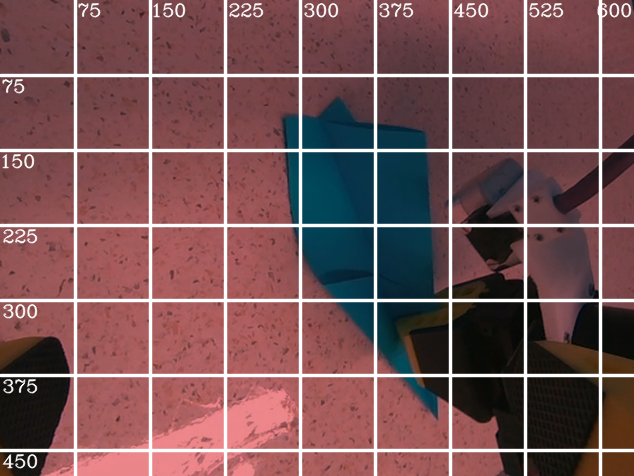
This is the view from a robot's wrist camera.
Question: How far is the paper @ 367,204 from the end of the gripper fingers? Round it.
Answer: 21cm.

